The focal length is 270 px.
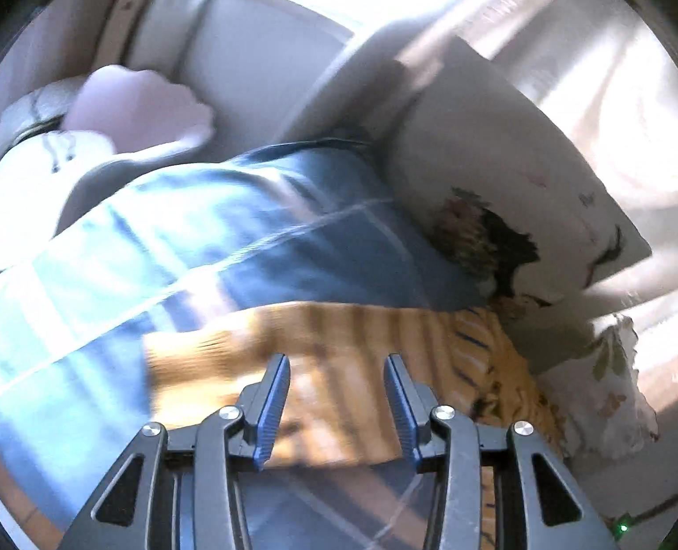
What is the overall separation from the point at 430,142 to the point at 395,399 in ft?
1.036

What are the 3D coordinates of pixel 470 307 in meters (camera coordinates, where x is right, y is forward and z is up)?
(0.184, 0.347, -0.043)

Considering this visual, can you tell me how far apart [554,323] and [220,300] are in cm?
53.8

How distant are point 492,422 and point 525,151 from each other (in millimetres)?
313

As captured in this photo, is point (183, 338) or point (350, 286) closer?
point (183, 338)

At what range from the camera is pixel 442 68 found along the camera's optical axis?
231 millimetres

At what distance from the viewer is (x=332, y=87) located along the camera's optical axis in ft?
0.991

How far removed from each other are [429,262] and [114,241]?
333 mm

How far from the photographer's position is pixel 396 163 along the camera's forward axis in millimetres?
369

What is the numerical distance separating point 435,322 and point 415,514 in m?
0.198

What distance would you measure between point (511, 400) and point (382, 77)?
452 mm

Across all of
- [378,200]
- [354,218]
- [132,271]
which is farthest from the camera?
[378,200]

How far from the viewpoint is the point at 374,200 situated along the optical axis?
331 mm

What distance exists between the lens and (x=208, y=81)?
1.617ft

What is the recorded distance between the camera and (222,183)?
0.212 metres

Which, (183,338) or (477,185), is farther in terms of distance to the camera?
(477,185)

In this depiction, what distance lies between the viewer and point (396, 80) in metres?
0.278

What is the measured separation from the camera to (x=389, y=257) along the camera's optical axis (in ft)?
0.943

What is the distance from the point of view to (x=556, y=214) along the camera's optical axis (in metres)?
0.239

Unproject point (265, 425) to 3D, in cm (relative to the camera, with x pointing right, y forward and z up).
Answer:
(-2.3, 7.3, -4.6)

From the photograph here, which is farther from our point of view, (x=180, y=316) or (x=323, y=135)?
(x=323, y=135)

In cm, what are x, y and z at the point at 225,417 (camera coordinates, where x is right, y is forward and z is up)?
(-3.5, 7.0, -4.3)

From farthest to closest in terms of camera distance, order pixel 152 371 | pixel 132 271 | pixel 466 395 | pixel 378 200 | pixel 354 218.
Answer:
pixel 378 200 > pixel 354 218 > pixel 466 395 > pixel 132 271 > pixel 152 371
